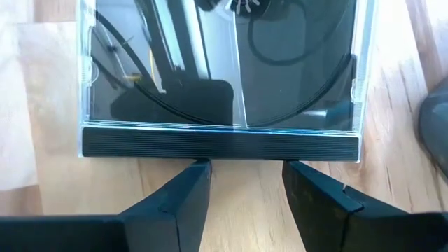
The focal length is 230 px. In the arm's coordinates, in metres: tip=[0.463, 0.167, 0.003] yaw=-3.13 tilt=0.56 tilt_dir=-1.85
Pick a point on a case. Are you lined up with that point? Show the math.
Case: pixel (221, 79)
Going straight down, the gripper lands at: (248, 165)
Error right in the picture ~ -0.017 m
Error up in the picture ~ 0.035 m
Picture right, in the arm's axes = (cos(yaw), sin(yaw)) = (cos(-3.13), sin(-3.13)) = (-1.000, -0.012)
Picture up, in the arm's axes = (-sin(yaw), cos(yaw)) = (0.012, -1.000)
Move = error right * picture right + error up * picture up = -0.017 * (-1.000, -0.012) + 0.035 * (0.012, -1.000) = (0.017, -0.035) m
New position = tip + move = (0.463, 0.167) + (0.017, -0.035) = (0.480, 0.132) m
Length of the move = sqrt(0.017**2 + (-0.035)**2) = 0.039 m
Lined up (within 0.02 m)? 0.039 >= 0.02, so no
